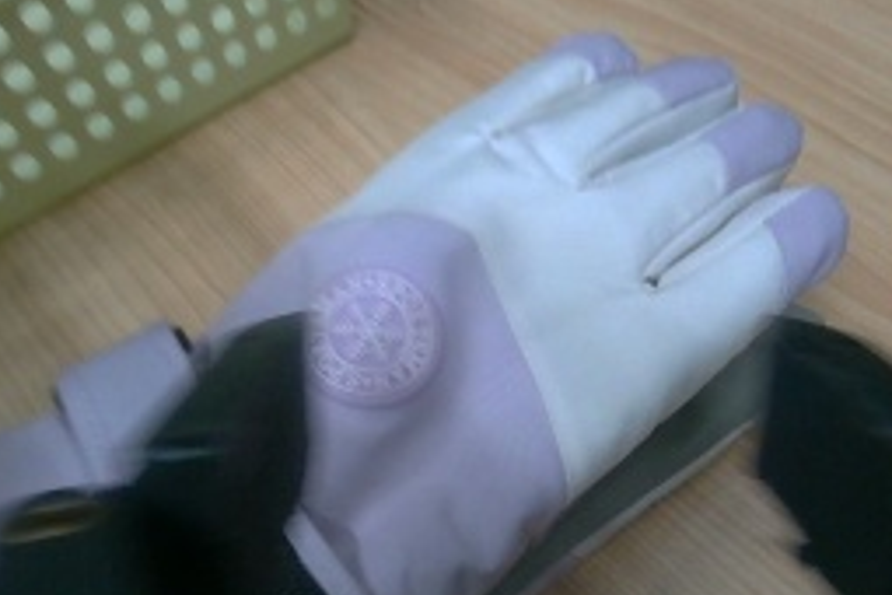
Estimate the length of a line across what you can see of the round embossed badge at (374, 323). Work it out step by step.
Physical size ~ 2.8 cm
Edge pixels: (374, 271), (374, 404)
Apparent size = 404 - 271 = 133 px
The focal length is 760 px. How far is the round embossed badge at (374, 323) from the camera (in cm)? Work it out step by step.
Depth = focal length * physical size / apparent size = 760 * 2.8 / 133 = 16.0 cm
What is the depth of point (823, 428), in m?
0.079
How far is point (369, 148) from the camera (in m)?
0.298
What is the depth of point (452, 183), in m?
0.180
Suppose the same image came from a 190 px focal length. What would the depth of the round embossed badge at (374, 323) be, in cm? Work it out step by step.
Depth = focal length * physical size / apparent size = 190 * 2.8 / 133 = 4.0 cm
